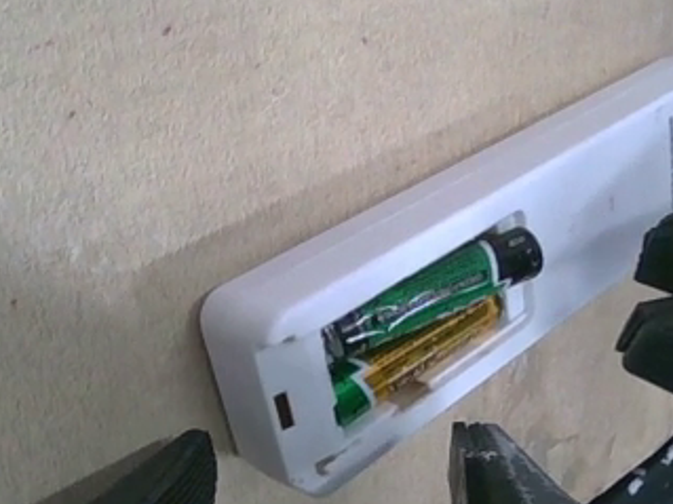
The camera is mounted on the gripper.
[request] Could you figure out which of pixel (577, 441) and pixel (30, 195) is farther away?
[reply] Pixel (577, 441) is farther.
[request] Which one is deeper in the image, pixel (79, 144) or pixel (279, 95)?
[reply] Pixel (279, 95) sits farther back.
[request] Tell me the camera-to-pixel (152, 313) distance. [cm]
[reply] The camera is 14.5 cm from pixel (152, 313).
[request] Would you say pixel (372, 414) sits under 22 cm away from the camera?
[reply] yes
